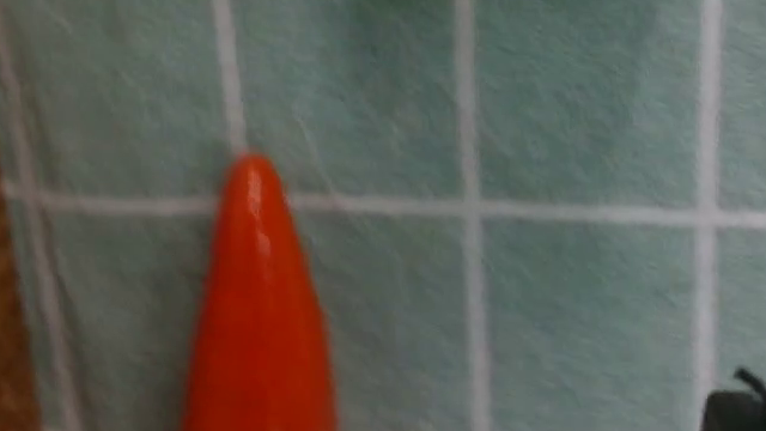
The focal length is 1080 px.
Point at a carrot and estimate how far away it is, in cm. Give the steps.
Location: (256, 380)
Edge pixels: (187, 386), (333, 386)
Apparent size = 333 − 187 = 146 px
True size ≈ 2.5 cm
Distance = focal length × true size / apparent size = 1080 × 2.5 / 146 = 18.5 cm
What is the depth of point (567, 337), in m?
0.194
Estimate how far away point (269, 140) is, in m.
0.190
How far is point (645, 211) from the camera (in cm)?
18.5
